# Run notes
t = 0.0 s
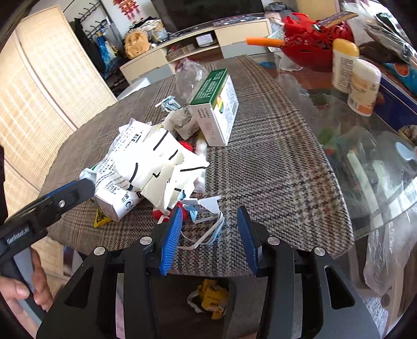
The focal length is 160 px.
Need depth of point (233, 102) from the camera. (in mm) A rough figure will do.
Roughly 207 mm.
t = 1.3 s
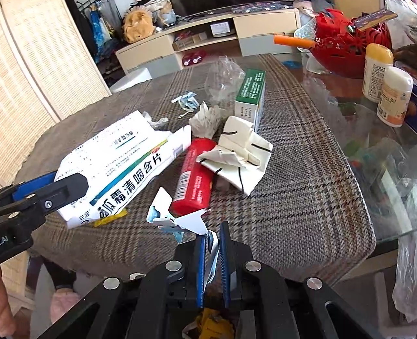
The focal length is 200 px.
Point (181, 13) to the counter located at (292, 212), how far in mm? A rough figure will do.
Roughly 1933 mm.
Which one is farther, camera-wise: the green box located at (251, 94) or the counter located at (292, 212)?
The green box.
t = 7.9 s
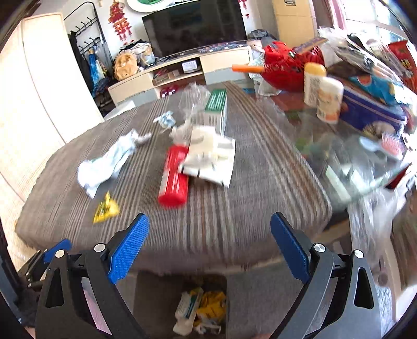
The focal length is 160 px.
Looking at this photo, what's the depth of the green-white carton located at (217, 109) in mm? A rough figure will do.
Roughly 201 mm.
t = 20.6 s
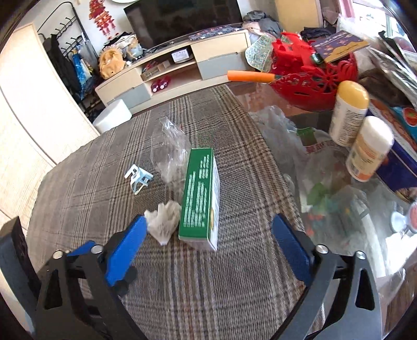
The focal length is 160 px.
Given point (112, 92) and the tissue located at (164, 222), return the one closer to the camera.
The tissue located at (164, 222).
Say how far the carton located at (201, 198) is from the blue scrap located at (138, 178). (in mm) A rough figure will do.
Roughly 117 mm.
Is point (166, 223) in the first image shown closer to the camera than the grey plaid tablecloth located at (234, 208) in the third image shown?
Yes.
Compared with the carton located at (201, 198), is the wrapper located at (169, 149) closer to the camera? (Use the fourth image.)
No.
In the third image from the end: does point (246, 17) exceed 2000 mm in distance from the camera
No.
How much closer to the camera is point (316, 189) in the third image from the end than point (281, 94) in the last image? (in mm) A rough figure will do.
71 mm.
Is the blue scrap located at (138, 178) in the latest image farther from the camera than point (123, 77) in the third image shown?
No.
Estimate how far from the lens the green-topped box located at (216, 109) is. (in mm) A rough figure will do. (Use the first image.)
Roughly 159 mm.
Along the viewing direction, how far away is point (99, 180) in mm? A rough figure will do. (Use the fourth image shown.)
Roughly 306 mm.
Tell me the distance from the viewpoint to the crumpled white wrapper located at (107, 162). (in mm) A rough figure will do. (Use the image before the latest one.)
Roughly 235 mm.
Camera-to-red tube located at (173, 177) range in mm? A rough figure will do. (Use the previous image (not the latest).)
Roughly 185 mm.
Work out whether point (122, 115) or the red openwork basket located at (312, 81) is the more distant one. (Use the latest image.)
Point (122, 115).
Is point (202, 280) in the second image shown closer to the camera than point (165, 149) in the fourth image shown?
Yes.
